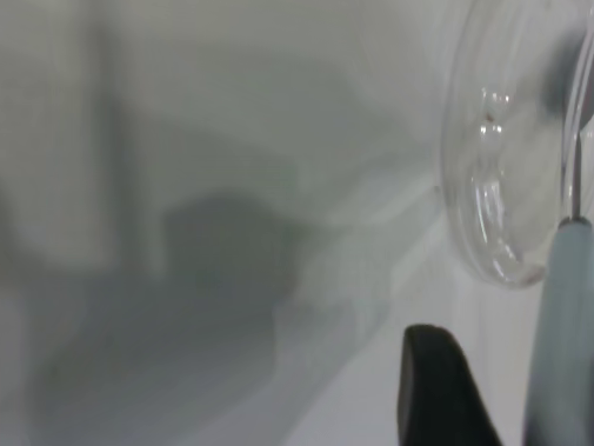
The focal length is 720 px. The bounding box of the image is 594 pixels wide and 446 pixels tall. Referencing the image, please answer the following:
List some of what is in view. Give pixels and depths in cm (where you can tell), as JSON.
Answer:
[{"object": "handle", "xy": [566, 370]}, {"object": "lid", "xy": [506, 157], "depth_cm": 18.6}]

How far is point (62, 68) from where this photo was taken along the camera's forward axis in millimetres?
86

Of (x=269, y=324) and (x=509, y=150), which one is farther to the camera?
(x=509, y=150)

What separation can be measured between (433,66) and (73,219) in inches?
3.43

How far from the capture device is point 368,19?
0.13m

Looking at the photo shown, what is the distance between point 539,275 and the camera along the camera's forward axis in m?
0.22

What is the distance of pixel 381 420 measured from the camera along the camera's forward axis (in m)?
0.17

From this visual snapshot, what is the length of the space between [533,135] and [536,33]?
0.03 meters

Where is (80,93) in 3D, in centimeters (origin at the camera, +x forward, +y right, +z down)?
(8.8, -2.7, -1.6)

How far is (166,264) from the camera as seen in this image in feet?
0.35

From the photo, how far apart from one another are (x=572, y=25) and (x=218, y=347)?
5.53 inches

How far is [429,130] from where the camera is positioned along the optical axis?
154 mm

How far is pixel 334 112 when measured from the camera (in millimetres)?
128

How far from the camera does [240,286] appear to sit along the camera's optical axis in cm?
11.9

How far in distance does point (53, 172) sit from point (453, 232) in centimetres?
10.9

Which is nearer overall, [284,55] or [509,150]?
[284,55]

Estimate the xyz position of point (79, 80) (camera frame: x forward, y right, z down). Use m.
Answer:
(0.088, -0.027, -0.017)

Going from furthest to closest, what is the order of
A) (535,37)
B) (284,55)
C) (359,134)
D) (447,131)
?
(535,37) → (447,131) → (359,134) → (284,55)
